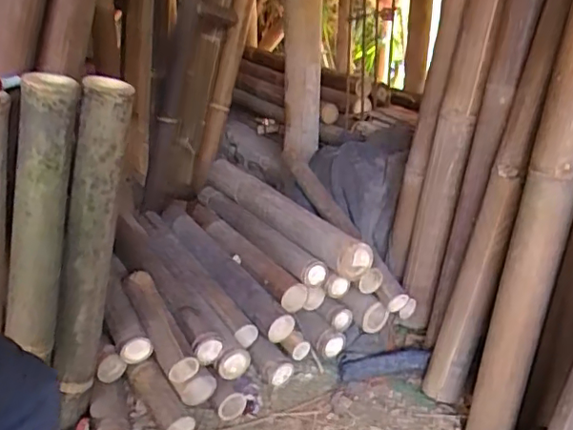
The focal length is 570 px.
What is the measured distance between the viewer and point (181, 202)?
2.063 metres

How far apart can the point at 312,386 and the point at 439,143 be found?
21.85 inches

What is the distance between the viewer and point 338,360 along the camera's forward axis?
1184 millimetres

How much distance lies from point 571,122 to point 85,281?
2.529 ft

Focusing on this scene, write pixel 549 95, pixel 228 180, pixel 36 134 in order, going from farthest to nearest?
pixel 228 180, pixel 549 95, pixel 36 134

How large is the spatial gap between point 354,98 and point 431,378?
1.065 meters

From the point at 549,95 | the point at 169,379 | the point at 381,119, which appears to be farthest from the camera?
the point at 381,119

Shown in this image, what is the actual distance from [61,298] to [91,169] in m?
0.222

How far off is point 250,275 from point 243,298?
0.072 meters

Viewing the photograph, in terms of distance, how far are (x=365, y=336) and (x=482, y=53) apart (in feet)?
2.056

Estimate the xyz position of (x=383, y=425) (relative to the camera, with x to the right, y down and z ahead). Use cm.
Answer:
(17.8, 38.6, 103.9)

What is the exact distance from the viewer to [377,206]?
1.387 meters

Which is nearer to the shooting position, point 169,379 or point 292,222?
point 169,379

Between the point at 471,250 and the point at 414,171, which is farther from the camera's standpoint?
the point at 414,171

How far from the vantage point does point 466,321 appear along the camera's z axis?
1081 mm

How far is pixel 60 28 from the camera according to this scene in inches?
32.83

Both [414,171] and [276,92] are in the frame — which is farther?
[276,92]

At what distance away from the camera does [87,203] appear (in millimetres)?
834

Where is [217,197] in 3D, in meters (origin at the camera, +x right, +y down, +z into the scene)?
(-0.176, -0.044, 1.463)

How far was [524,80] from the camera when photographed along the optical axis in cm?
96.5

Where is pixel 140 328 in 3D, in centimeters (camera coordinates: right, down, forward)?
(-26.2, 20.4, 102.4)

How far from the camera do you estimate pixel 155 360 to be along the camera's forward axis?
103.9cm

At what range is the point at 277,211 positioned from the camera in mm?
1280
